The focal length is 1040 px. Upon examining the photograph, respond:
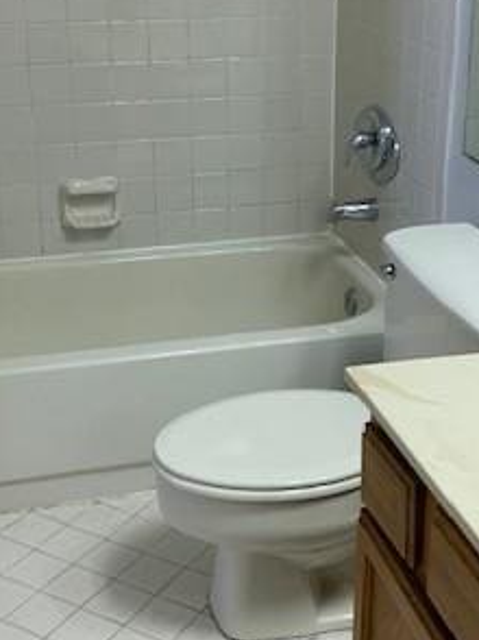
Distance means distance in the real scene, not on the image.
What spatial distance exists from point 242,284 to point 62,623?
1.23 m

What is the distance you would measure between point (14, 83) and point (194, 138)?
0.51m

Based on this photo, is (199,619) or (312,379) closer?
(199,619)

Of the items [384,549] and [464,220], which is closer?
[384,549]

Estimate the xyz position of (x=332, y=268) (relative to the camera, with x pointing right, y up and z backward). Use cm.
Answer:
(27, 15, -300)

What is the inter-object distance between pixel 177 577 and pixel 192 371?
479 millimetres

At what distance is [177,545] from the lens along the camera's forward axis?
2353 mm

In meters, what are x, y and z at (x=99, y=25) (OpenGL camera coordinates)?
(-0.37, 0.79, -2.76)

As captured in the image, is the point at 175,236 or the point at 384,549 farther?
the point at 175,236

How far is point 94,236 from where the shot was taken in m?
2.99

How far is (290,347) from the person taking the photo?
251 centimetres

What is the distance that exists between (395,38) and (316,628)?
1.38m

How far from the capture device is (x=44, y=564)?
230 cm

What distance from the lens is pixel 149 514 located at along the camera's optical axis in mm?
2468

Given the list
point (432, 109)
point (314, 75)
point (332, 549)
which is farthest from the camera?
point (314, 75)

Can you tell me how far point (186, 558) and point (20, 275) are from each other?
103 cm

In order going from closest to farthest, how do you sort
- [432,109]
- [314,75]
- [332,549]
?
[332,549]
[432,109]
[314,75]

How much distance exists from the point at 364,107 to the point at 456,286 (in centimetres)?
105

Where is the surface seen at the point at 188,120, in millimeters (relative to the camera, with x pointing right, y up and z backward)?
(-143, 560, -2910)

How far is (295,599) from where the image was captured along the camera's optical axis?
2040 mm

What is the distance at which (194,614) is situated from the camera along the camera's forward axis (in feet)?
6.99

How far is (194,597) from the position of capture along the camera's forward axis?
218 centimetres

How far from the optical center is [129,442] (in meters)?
2.50
